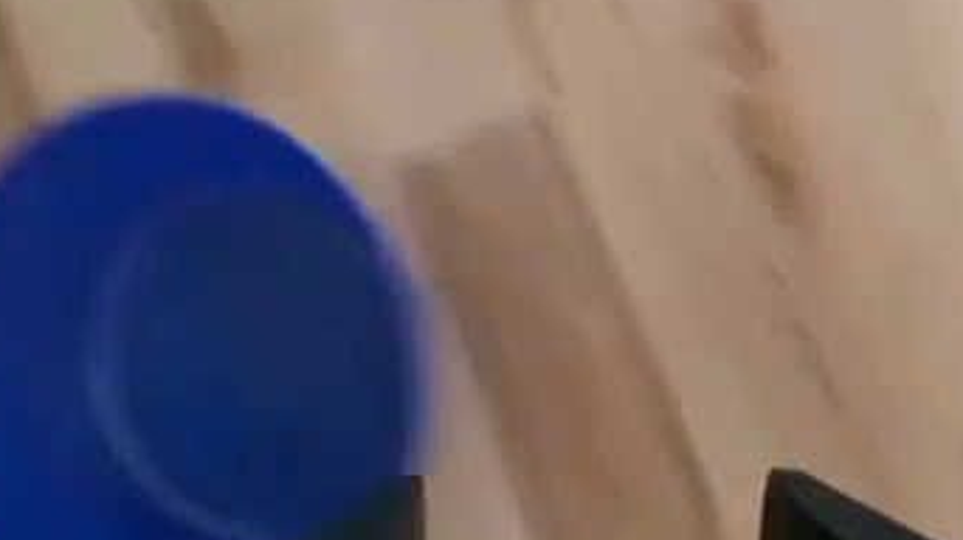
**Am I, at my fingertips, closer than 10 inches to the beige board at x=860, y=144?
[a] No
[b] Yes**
[b] Yes

